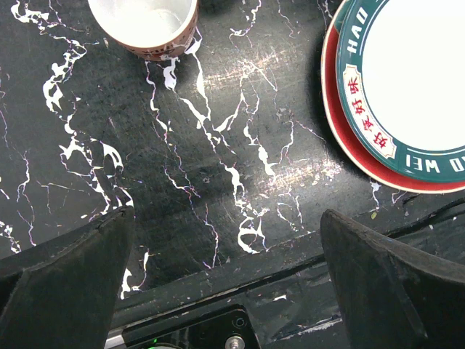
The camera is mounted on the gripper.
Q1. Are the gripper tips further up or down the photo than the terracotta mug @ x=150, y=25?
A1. Down

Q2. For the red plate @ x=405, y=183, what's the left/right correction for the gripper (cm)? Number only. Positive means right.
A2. 16.0

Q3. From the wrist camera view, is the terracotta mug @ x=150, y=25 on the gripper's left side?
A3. Yes

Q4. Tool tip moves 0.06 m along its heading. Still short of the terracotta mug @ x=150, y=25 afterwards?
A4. Yes

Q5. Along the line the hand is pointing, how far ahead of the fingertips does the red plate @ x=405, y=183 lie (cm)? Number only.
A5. 9.5

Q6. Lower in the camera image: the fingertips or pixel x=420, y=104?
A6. The fingertips

